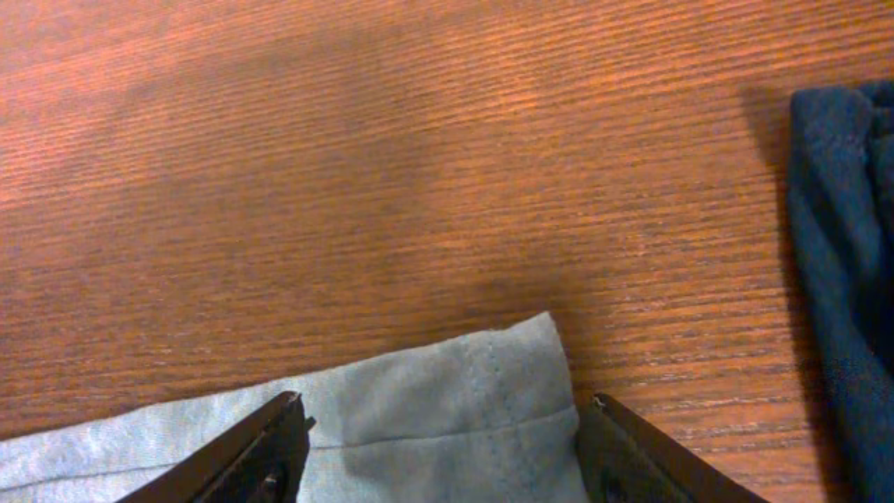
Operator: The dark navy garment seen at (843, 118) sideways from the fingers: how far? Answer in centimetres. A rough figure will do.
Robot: 9 right
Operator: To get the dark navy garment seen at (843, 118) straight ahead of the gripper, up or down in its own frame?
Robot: up
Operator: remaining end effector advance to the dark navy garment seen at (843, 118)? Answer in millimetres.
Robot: 36
